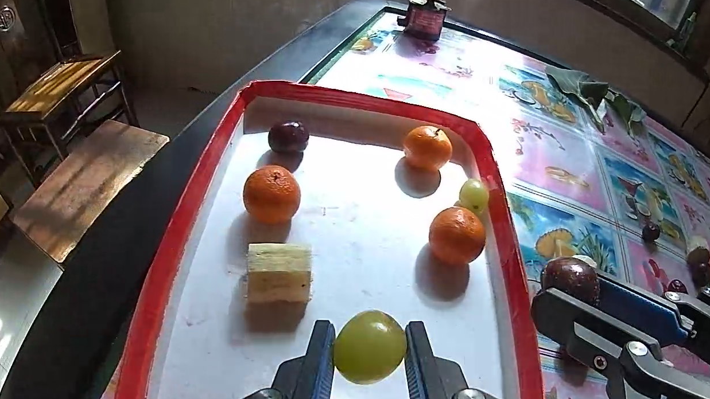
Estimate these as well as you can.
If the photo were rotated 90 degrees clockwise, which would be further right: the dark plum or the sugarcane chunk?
The dark plum.

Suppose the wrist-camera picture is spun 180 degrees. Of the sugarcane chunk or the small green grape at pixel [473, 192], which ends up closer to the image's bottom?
The small green grape.

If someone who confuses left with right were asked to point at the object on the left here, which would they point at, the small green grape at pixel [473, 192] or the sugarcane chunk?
The small green grape.

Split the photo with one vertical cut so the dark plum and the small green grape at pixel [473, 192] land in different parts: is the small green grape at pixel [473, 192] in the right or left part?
Right.

